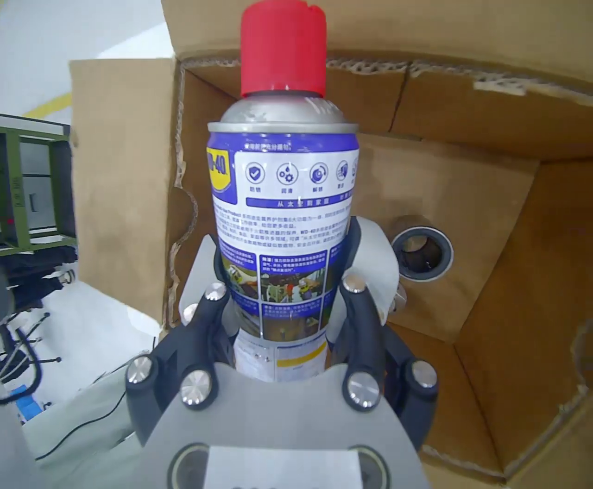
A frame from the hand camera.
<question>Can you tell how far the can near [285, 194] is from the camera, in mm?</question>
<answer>It's about 73 mm away.</answer>
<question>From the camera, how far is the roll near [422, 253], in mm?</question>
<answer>Looks like 214 mm.</answer>
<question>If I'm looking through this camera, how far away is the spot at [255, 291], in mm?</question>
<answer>About 92 mm.</answer>
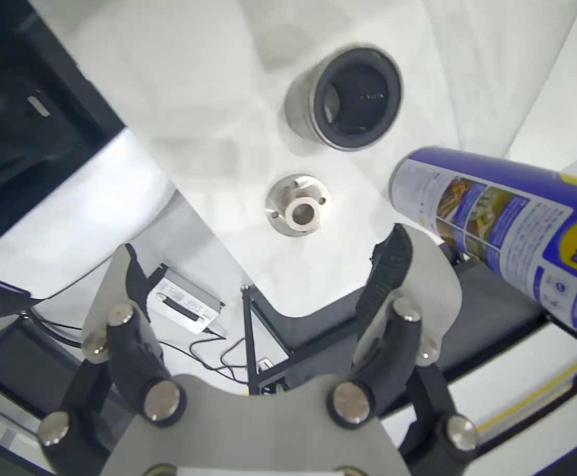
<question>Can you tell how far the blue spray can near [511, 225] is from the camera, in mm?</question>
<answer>It's about 128 mm away.</answer>
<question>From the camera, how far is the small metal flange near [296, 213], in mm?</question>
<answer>Looks like 211 mm.</answer>
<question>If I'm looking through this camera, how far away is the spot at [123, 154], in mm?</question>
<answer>About 411 mm.</answer>
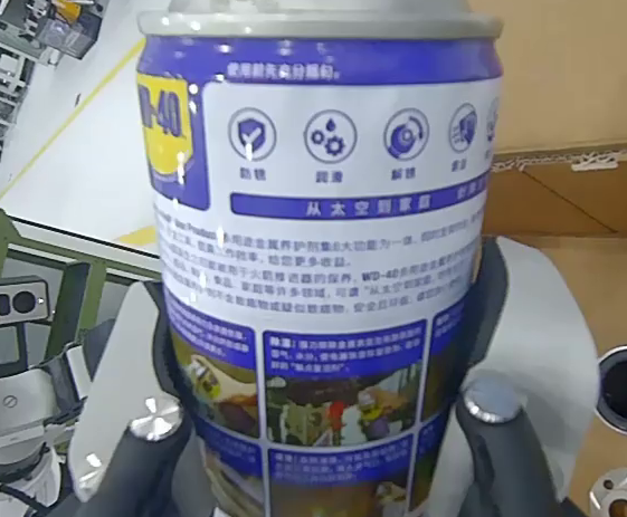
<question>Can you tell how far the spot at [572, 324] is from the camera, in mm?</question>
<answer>It's about 87 mm away.</answer>
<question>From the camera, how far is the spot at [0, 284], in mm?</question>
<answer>Looks like 398 mm.</answer>
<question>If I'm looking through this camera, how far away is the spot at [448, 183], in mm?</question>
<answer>About 79 mm.</answer>
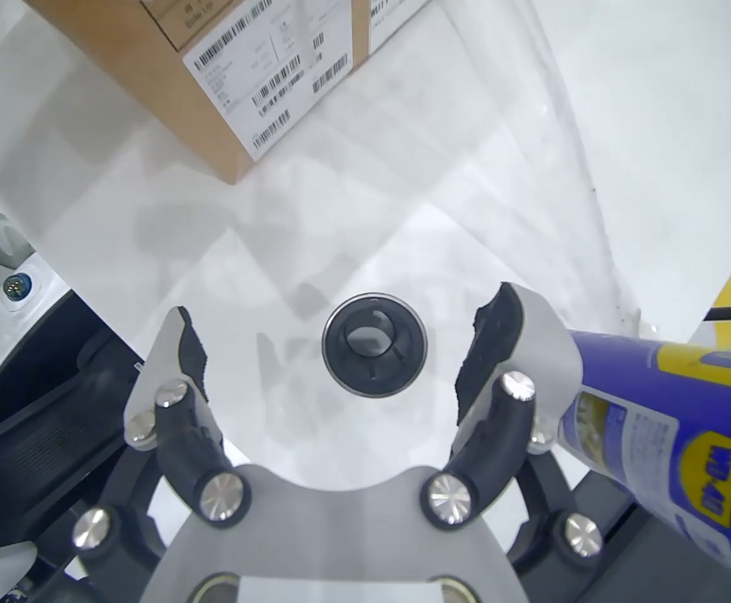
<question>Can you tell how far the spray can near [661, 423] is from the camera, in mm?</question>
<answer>It's about 91 mm away.</answer>
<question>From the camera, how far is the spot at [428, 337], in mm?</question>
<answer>Looks like 216 mm.</answer>
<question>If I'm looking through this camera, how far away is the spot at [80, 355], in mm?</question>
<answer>About 538 mm.</answer>
